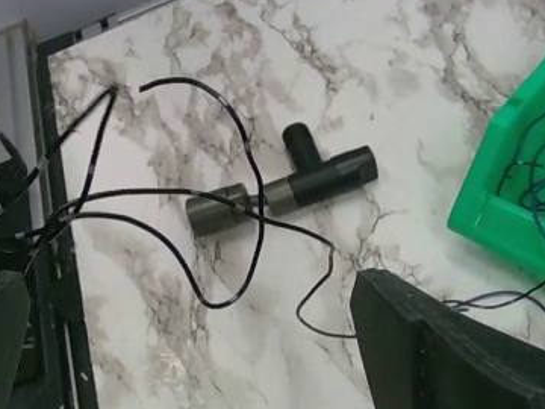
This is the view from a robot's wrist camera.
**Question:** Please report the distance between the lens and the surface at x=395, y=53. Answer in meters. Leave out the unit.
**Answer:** 0.470

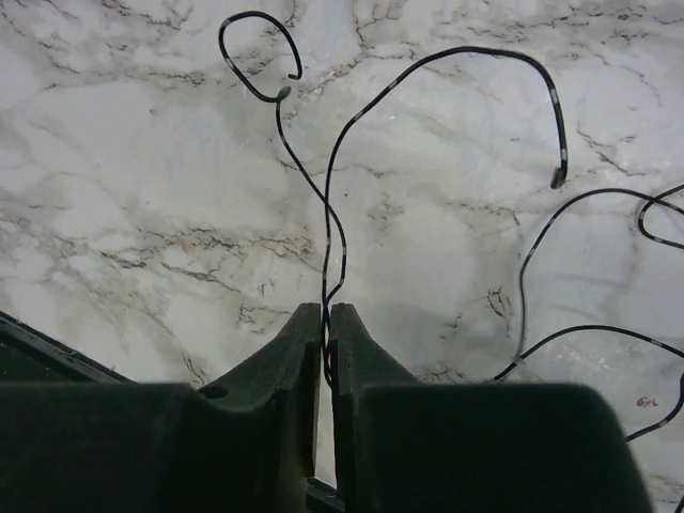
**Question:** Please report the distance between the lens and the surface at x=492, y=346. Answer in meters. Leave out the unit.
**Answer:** 0.181

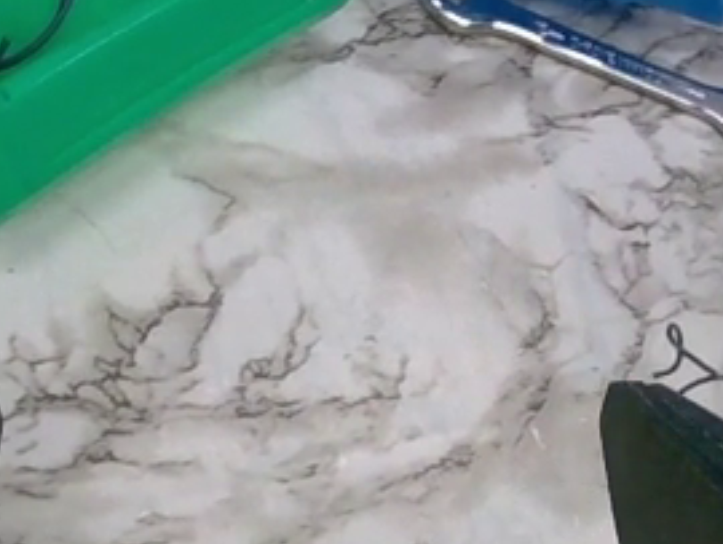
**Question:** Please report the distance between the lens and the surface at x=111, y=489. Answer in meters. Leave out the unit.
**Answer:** 0.247

